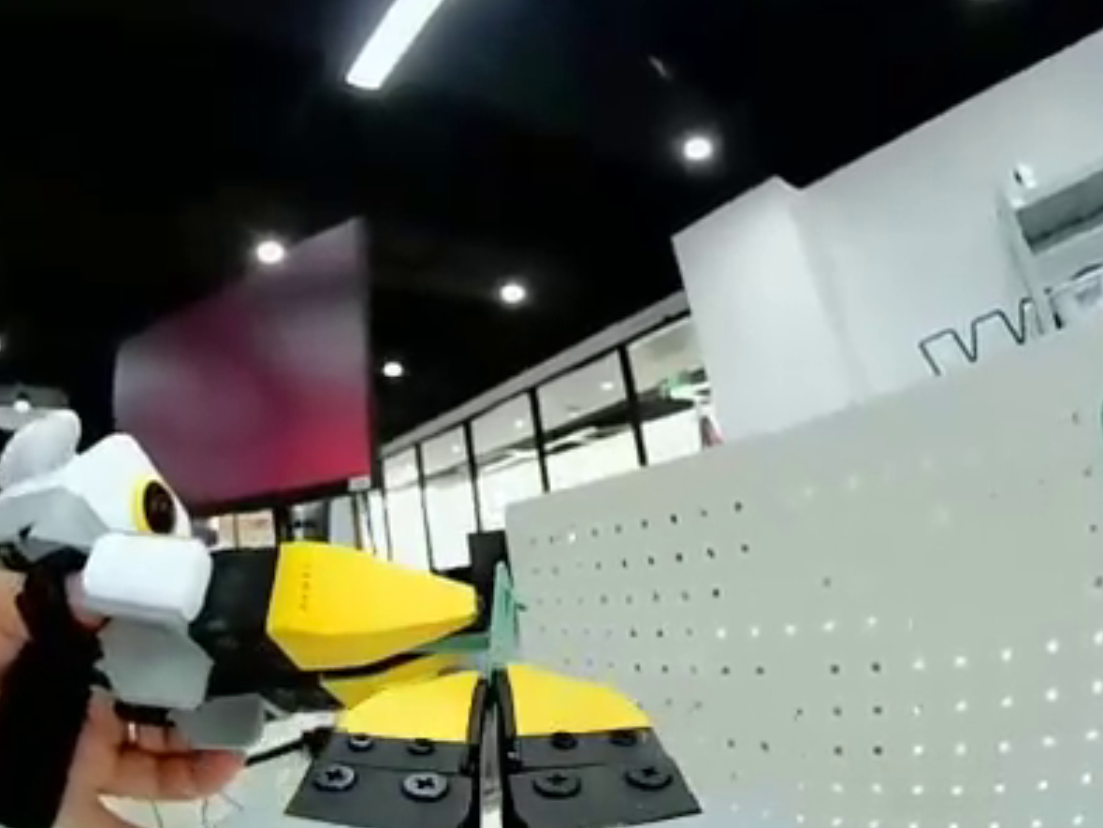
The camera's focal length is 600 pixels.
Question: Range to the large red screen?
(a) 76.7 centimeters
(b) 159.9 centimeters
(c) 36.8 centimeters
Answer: (a) 76.7 centimeters

